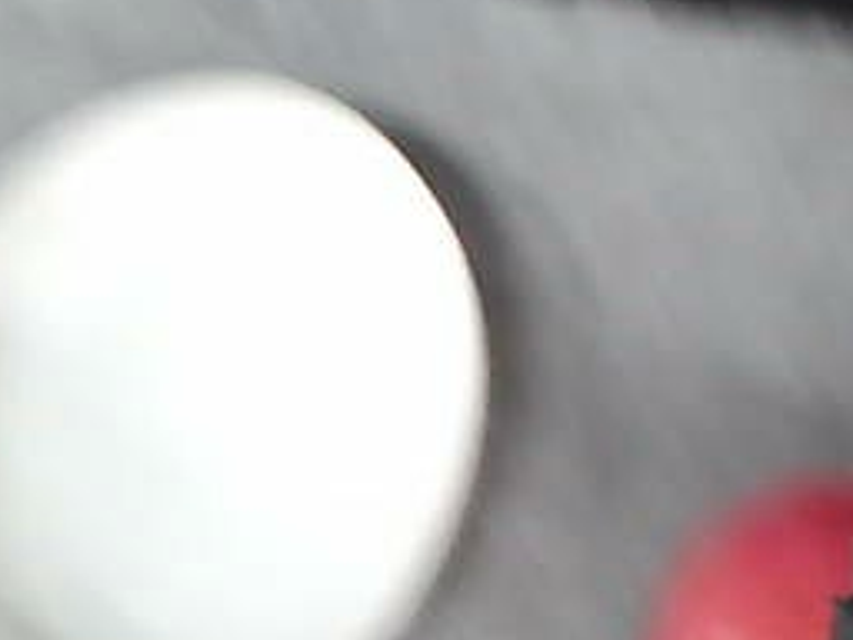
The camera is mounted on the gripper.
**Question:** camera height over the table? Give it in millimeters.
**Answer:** 333 millimetres

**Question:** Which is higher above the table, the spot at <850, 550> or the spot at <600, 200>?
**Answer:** The spot at <850, 550>

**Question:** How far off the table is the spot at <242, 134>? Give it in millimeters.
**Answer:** 17 millimetres

